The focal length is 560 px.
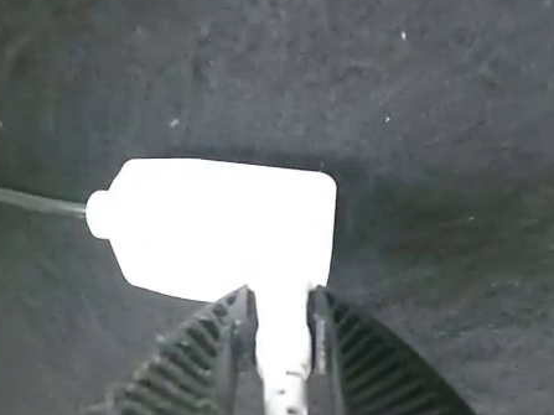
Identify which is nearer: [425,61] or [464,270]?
[425,61]

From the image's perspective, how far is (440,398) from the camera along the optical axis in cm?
9.3

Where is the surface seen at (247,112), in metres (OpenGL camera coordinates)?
(-0.007, 0.022, -0.130)

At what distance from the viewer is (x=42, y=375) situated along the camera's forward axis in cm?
19.3

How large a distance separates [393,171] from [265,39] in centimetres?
4.2

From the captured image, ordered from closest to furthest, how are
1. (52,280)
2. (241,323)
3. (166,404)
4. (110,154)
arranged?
(166,404) → (241,323) → (110,154) → (52,280)

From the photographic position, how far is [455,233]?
0.139 metres

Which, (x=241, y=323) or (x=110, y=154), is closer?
(x=241, y=323)

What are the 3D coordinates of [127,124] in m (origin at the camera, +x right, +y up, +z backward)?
(-0.035, 0.020, -0.137)

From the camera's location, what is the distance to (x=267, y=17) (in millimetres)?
119

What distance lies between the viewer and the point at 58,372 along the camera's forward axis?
0.625ft

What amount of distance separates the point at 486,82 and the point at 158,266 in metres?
0.092

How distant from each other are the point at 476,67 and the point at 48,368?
161 millimetres

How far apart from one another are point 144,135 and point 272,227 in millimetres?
39

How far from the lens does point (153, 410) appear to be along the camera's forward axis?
93 millimetres

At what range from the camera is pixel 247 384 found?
0.587ft

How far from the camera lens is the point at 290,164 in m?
0.135

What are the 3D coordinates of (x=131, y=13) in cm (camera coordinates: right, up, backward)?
(-3.0, 4.1, -12.3)

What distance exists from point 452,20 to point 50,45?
86 millimetres

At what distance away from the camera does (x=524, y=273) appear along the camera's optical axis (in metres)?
0.142

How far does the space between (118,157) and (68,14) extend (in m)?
0.034

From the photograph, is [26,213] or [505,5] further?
[26,213]

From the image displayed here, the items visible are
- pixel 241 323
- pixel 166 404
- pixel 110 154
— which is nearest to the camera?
pixel 166 404
